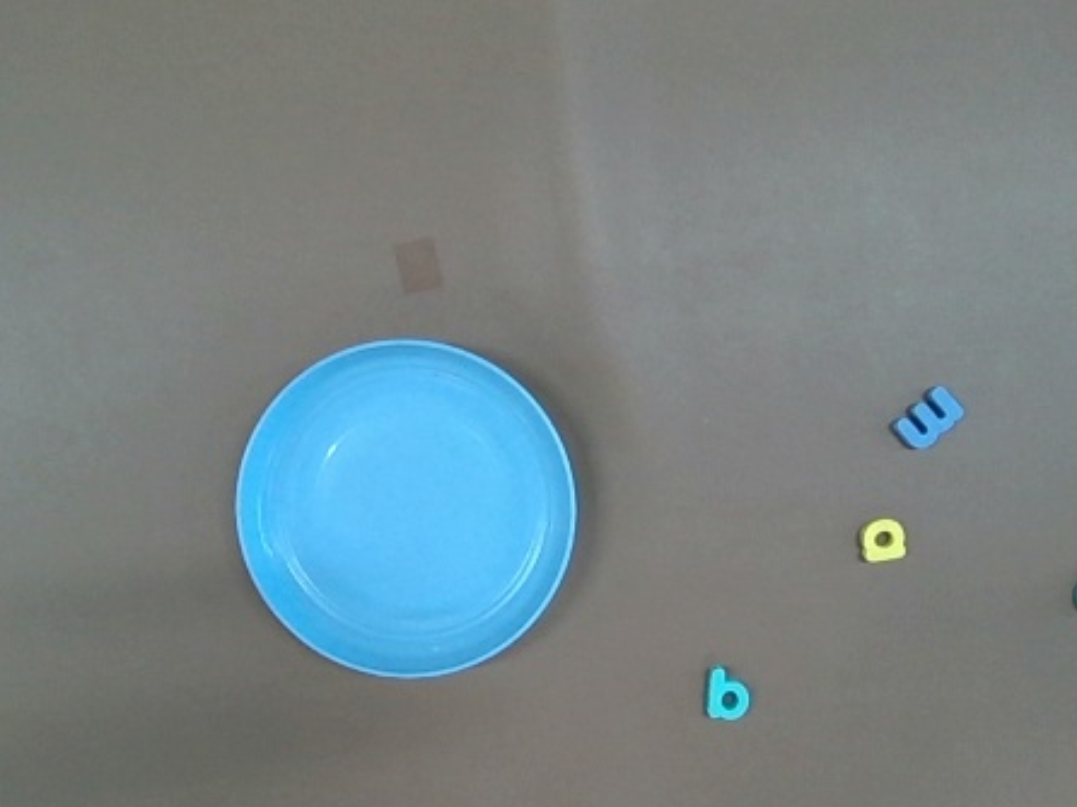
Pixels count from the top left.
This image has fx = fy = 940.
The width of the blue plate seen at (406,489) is 20 cm.
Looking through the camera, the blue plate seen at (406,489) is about 56 cm away.
